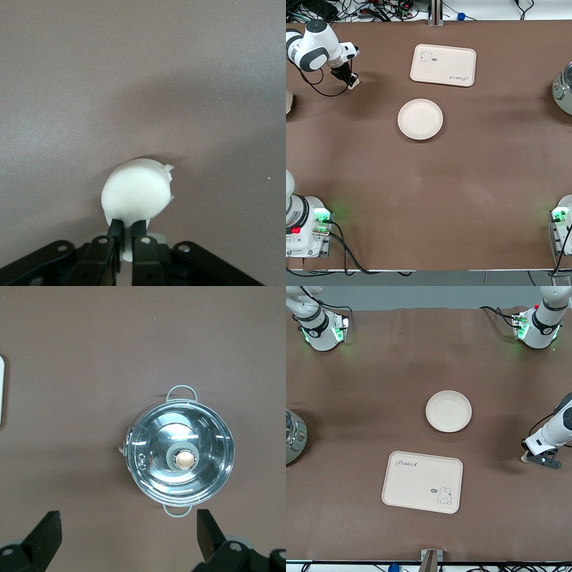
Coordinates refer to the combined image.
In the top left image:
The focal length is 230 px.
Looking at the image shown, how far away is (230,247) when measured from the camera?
0.578 feet

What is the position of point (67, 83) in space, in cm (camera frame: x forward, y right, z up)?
(16.2, -5.3, 4.1)

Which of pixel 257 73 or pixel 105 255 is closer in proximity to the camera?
pixel 105 255

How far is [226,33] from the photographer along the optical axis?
15.7cm

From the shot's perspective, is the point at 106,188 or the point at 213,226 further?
the point at 213,226

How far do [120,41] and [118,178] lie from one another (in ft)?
0.306

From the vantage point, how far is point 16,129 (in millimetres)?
166

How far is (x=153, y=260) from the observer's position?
9.7 cm

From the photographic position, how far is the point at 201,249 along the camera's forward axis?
0.357 feet

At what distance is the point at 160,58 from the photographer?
160 millimetres

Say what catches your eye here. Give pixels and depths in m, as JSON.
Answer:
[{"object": "bun", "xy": [135, 192], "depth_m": 0.145}]

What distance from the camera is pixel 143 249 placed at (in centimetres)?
11.1

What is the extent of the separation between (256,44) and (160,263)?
0.151 meters

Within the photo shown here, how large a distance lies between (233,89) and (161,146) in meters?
0.064

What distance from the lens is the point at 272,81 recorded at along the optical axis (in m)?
0.161

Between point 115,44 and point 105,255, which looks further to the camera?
point 115,44

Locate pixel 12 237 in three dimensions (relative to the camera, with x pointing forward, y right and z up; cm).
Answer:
(17.6, -10.1, -7.3)

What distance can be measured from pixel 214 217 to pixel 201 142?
5.8 centimetres
